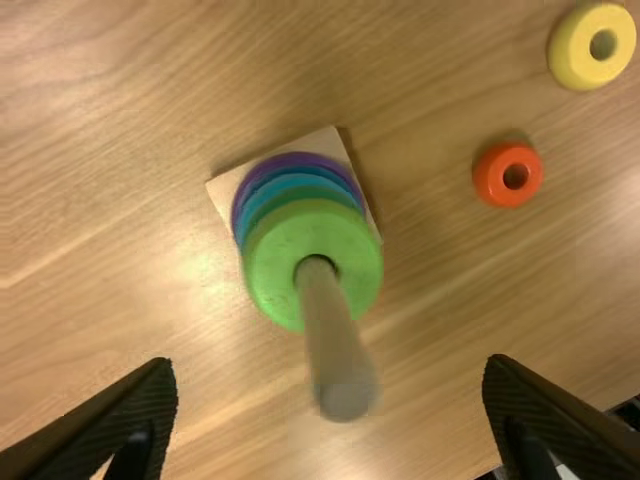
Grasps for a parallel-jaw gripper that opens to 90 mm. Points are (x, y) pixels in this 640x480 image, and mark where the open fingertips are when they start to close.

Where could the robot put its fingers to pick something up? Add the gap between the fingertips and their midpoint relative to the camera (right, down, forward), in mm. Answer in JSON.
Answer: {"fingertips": [[260, 321], [386, 290]], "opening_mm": 36, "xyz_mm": [0, 19, 111]}

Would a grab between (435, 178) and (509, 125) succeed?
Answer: No

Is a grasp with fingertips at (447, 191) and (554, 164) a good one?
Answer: Yes

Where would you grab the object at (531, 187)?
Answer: [[486, 218], [517, 126]]

